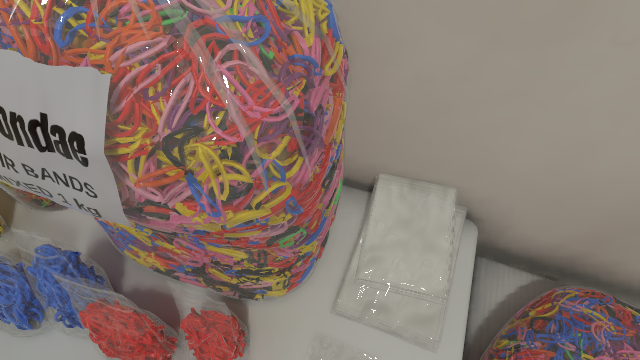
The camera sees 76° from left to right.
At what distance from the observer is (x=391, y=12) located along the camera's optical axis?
0.242 metres

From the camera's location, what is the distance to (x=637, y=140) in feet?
0.861

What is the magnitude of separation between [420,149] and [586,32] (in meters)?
0.142

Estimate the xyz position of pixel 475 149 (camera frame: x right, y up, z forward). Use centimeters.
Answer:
(11.8, 2.3, 31.5)

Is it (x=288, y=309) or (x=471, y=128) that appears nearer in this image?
(x=471, y=128)

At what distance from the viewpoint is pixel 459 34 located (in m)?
0.240

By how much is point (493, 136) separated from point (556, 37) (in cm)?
8.7

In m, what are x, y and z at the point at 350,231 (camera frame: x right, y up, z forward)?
(0.028, -0.047, 0.373)

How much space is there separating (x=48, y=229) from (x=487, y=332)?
40.7 cm

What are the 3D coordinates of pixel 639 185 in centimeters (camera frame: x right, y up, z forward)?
(22.7, -0.4, 29.3)

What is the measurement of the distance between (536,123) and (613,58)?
61mm

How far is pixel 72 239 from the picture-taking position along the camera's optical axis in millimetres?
367

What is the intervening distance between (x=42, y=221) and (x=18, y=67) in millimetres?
284

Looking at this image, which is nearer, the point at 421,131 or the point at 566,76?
the point at 566,76

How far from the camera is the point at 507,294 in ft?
1.295

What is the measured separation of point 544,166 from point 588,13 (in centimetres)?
12.7

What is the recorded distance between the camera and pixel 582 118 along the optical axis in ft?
0.858

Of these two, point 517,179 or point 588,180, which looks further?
point 517,179

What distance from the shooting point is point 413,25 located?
0.802 ft

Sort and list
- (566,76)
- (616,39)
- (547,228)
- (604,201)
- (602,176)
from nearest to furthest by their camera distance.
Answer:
(616,39), (566,76), (602,176), (604,201), (547,228)

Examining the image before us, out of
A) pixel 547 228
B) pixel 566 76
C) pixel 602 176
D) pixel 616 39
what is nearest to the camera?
pixel 616 39

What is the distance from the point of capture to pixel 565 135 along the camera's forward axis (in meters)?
0.277

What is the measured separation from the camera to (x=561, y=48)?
8.98 inches
